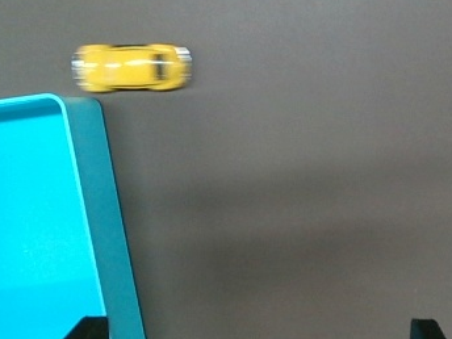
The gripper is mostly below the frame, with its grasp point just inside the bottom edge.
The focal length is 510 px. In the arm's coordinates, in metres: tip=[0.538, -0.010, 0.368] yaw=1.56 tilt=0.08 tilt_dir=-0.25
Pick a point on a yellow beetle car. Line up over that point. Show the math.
Yellow beetle car: pixel (101, 67)
Going straight down, the gripper lands at: (291, 138)
Gap right in the image ≈ -0.189 m
Gap up in the image ≈ 0.079 m
Image right, in the arm's axes = (cos(yaw), sin(yaw)) = (cos(1.56), sin(1.56)) = (0.011, 1.000)
Image up, in the arm's axes = (-sin(yaw), cos(yaw)) = (-1.000, 0.011)
Move = gap right × image right + gap up × image up = -0.189 × (0.011, 1.000) + 0.079 × (-1.000, 0.011) = (-0.081, -0.188) m
Target = tip + move = (0.538, -0.010) + (-0.081, -0.188) = (0.457, -0.198) m
Distance to move = √((-0.081)² + (-0.188)²) = 0.205 m
Lined up before moving (within 0.02 m)? 0.205 ≥ 0.02, so no
